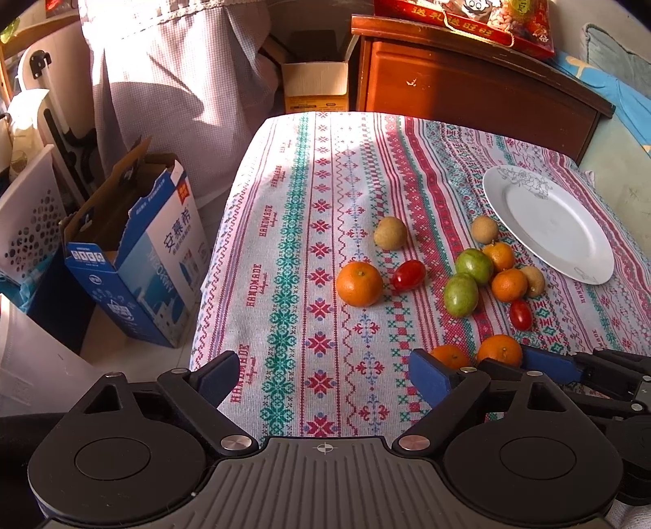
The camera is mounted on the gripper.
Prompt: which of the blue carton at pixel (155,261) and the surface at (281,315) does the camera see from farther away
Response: The blue carton at pixel (155,261).

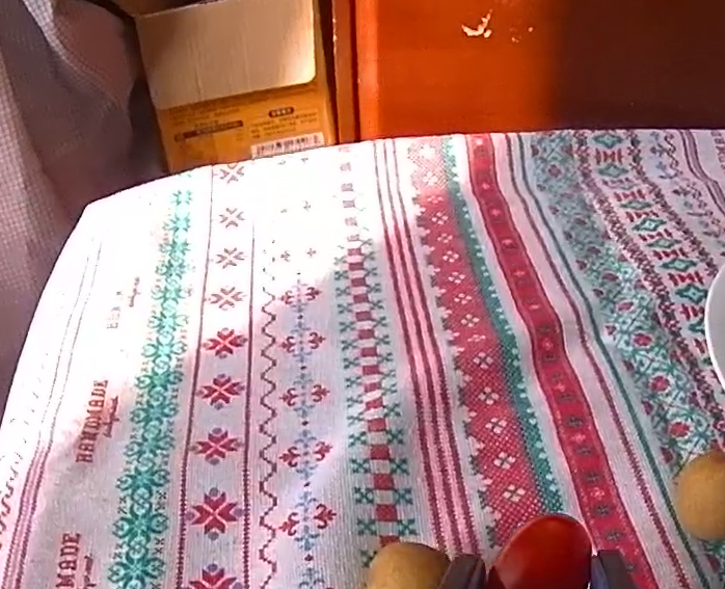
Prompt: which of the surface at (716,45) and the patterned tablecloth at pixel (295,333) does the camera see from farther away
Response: The surface at (716,45).

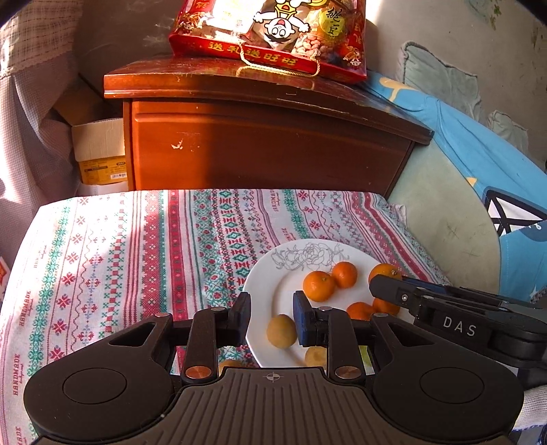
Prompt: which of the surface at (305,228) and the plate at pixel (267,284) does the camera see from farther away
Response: The surface at (305,228).

